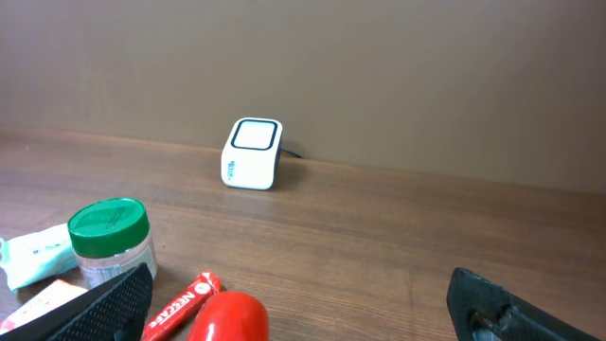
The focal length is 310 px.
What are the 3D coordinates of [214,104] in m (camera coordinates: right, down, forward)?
(-0.178, -0.134, 0.638)

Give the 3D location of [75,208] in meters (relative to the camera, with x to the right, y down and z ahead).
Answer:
(-0.327, 0.057, 0.442)

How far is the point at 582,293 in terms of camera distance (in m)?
0.35

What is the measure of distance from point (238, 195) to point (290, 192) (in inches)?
3.37

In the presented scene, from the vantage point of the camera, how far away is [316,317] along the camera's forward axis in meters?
0.30

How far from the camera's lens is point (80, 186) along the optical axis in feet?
1.65

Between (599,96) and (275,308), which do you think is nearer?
(275,308)

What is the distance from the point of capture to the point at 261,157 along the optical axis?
19.78 inches

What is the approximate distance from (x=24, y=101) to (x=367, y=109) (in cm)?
79.2

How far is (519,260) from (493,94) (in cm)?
29.4

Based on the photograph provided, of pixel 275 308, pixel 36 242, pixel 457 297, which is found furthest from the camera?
pixel 36 242

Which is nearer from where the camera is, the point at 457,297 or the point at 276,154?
the point at 457,297

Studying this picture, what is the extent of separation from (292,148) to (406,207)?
0.876ft

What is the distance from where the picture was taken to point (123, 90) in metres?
0.66

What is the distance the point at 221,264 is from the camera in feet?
1.17

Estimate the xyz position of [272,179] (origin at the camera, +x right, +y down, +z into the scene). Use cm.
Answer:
(-4.6, 1.7, 50.9)

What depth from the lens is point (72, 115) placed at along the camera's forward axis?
2.333 ft

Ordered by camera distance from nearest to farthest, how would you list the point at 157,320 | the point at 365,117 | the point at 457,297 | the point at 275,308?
1. the point at 457,297
2. the point at 157,320
3. the point at 275,308
4. the point at 365,117

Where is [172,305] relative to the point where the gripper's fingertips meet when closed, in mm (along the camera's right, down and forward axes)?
(-118, 92, 188)

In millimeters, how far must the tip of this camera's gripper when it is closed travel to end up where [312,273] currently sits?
270

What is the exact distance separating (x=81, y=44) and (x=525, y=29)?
0.83 metres

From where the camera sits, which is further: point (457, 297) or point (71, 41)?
point (71, 41)

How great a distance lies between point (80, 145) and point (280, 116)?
436 mm

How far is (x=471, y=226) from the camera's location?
45.3 centimetres

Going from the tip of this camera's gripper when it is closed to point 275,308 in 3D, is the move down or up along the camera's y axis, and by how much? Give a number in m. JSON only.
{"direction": "down", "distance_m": 0.104}

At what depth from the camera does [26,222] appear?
0.41 meters

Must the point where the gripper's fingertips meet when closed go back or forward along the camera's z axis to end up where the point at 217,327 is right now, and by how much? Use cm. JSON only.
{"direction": "forward", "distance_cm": 11.9}
